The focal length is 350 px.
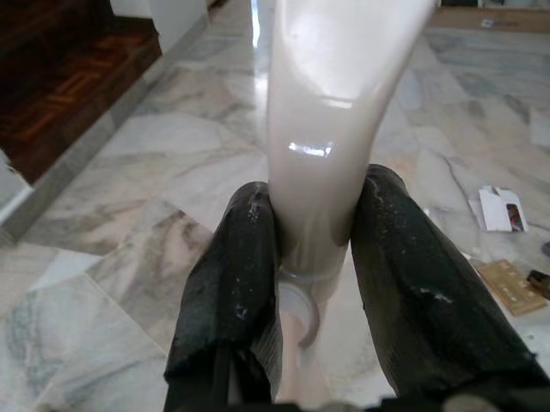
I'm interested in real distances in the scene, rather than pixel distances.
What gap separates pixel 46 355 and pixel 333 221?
0.949m

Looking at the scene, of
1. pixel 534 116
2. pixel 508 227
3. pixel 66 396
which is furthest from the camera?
pixel 534 116

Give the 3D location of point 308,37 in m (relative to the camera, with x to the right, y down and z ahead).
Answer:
(0.006, -0.029, 0.062)

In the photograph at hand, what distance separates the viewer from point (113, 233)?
3.263 feet

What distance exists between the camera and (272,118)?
68 mm

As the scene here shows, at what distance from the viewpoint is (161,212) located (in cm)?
103.9

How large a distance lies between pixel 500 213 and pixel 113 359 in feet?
3.386

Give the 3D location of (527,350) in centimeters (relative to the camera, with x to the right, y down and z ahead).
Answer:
(4.4, 2.6, 6.1)

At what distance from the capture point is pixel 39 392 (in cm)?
73.9

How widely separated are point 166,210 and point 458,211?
33.58 inches

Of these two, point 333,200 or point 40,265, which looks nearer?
point 333,200

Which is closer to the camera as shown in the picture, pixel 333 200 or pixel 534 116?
pixel 333 200

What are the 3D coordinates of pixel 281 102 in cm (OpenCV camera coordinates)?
(0.1, -1.9, 6.5)

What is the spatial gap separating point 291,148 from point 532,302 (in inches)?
37.80

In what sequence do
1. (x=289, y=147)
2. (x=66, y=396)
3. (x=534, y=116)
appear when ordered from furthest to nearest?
(x=534, y=116) > (x=66, y=396) > (x=289, y=147)

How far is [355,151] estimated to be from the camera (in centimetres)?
6.6

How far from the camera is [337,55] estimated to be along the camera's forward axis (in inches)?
2.42

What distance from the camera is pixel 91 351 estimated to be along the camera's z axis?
0.789 meters

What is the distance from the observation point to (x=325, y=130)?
0.064 m

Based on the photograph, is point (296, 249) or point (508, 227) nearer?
point (296, 249)

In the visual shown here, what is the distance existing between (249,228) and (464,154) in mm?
1287

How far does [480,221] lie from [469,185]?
14.7 cm

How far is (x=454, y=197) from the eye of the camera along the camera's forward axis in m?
1.034
